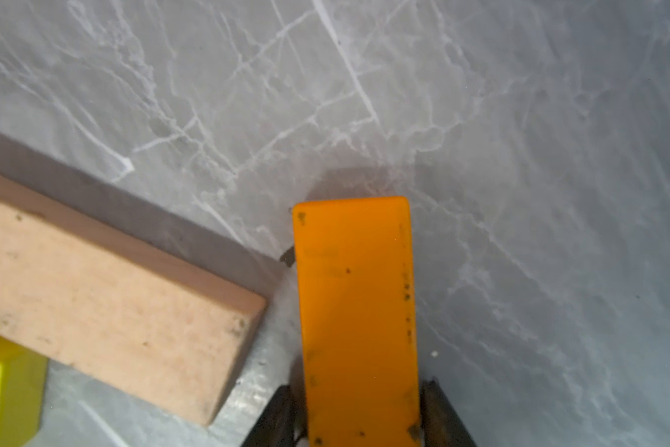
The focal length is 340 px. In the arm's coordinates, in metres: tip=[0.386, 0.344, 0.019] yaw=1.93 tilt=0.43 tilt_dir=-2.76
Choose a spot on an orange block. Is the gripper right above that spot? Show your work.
Orange block: pixel (353, 292)
Going straight down, the gripper lands at: (362, 404)
Offset right in the image ≈ -0.003 m
Offset up in the image ≈ 0.033 m
Image right, in the arm's axes = (cos(yaw), sin(yaw)) = (cos(1.93), sin(1.93)) = (-0.352, 0.936)
Image up, in the arm's axes = (-sin(yaw), cos(yaw)) = (-0.936, -0.352)
Move = offset right × image right + offset up × image up = -0.003 × (-0.352, 0.936) + 0.033 × (-0.936, -0.352) = (-0.030, -0.014) m
Target = tip + move = (0.386, 0.344) + (-0.030, -0.014) = (0.356, 0.330) m
Length of the move = √((-0.030)² + (-0.014)²) = 0.033 m
Lined up (within 0.02 m)? 0.033 ≥ 0.02, so no
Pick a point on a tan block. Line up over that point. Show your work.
Tan block: pixel (71, 292)
Going straight down, the gripper lands at: (362, 404)
Offset right in the image ≈ -0.073 m
Offset up in the image ≈ 0.032 m
Image right, in the arm's axes = (cos(yaw), sin(yaw)) = (cos(1.93), sin(1.93)) = (-0.352, 0.936)
Image up, in the arm's axes = (-sin(yaw), cos(yaw)) = (-0.936, -0.352)
Move = offset right × image right + offset up × image up = -0.073 × (-0.352, 0.936) + 0.032 × (-0.936, -0.352) = (-0.004, -0.080) m
Target = tip + move = (0.386, 0.344) + (-0.004, -0.080) = (0.382, 0.264) m
Length of the move = √((-0.004)² + (-0.080)²) = 0.080 m
Lined up already (within 0.02 m)? 0.080 ≥ 0.02, so no
